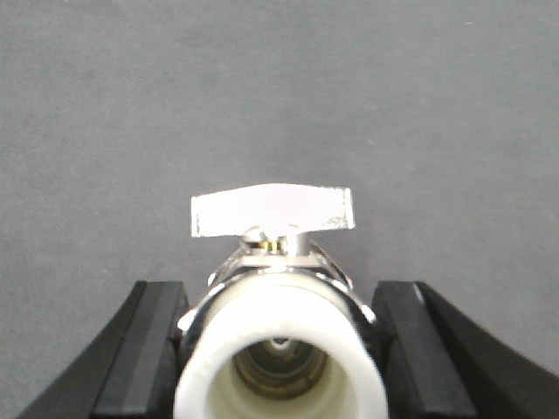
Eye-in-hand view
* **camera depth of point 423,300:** 10cm
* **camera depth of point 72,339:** 34cm
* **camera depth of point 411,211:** 40cm
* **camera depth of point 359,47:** 51cm
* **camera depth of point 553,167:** 42cm
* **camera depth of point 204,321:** 9cm
